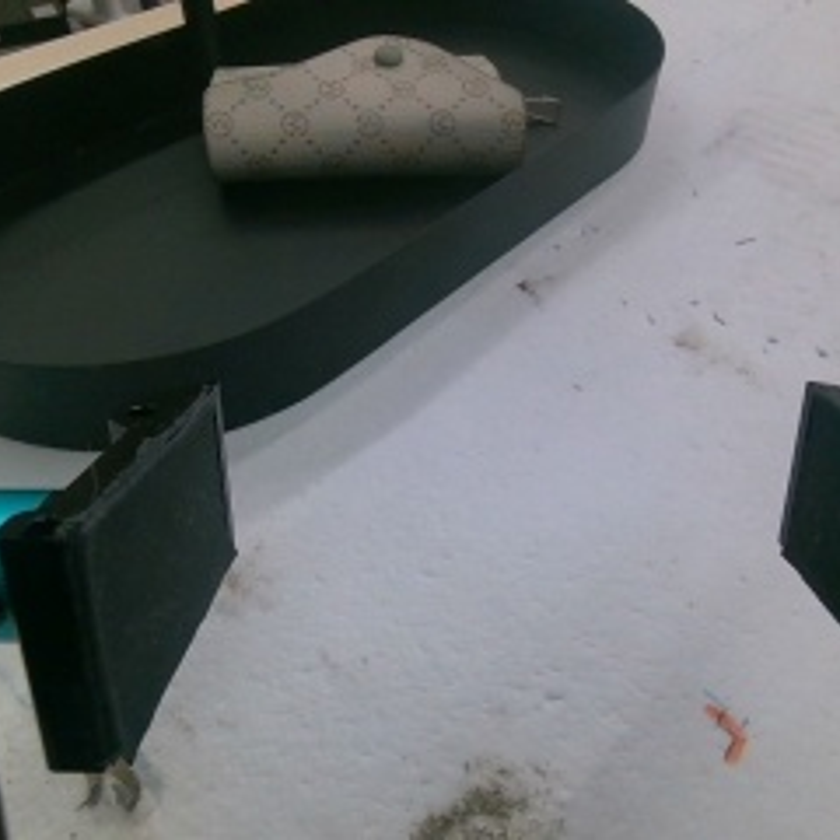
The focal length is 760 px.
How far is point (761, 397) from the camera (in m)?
0.209
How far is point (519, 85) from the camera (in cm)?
33.0
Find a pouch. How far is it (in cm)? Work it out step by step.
Position in the image: (365, 117)
Edges: (204, 112), (522, 102)
Size in the image = √((522 - 204)² + (112 - 102)²) = 318 px
Actual size ≈ 10.7 cm
Depth = focal length × actual size / size in the image = 760 × 10.7 / 318 = 25.6 cm
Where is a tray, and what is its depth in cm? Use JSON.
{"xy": [50, 376], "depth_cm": 16.8}
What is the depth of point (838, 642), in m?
0.160
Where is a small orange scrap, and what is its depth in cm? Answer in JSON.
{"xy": [733, 733], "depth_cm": 14.6}
